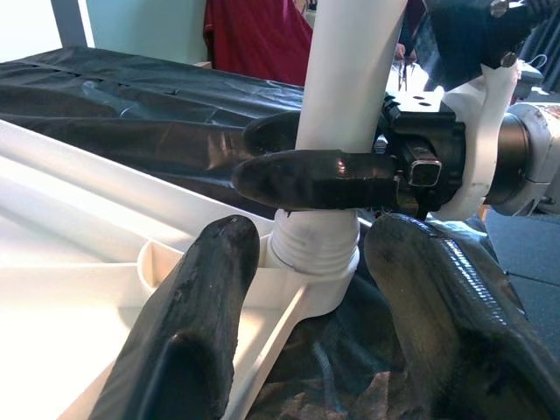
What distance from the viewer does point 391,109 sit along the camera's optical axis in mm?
156

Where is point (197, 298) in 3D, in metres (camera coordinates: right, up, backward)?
(-0.016, -0.017, -0.063)

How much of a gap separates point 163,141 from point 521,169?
0.962 feet

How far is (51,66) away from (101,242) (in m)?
0.443

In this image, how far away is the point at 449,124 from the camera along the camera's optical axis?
151 mm

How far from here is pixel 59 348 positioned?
153mm

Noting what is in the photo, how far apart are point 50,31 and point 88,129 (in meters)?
0.536

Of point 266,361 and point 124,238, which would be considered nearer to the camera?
point 266,361

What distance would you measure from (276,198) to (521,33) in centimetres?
10.8

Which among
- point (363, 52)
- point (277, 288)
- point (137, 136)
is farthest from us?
point (137, 136)

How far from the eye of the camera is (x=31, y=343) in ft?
0.504

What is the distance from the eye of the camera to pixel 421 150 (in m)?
0.146

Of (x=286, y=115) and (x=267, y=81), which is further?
(x=267, y=81)

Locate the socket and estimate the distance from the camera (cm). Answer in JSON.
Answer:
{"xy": [329, 294], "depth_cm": 18.6}

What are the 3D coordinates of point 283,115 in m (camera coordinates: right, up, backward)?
(-0.002, 0.050, -0.192)

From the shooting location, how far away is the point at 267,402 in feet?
0.504

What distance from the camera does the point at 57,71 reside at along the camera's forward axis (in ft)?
1.613

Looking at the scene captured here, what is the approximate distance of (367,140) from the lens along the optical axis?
152 millimetres
